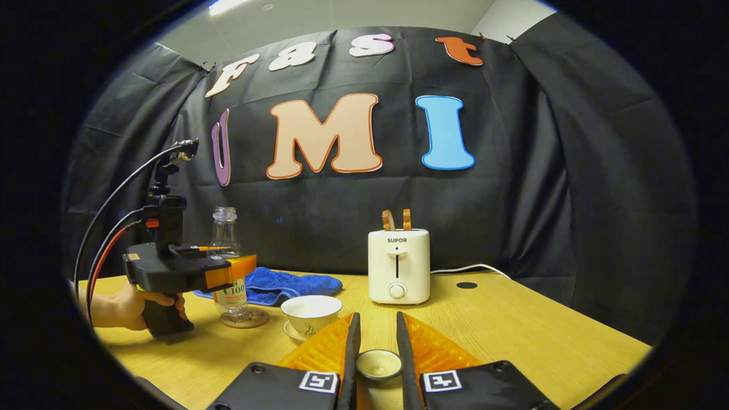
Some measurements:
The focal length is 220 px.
Input: I need to know: is the spot at (215, 233) over 7 in from the camera? Yes or no?
Output: yes
Input: Checking: how far is the spot at (370, 65) from my camera right now? No need to be exact.
Output: 26 in
Input: which is deeper the spot at (237, 349) or the spot at (433, 242)
Output: the spot at (433, 242)
Input: Need to know the nearer one: the spot at (285, 141) or the spot at (478, 187).
Output: the spot at (478, 187)
Input: Let me know the depth of the spot at (362, 212). No need to be exact.
Output: 26 in
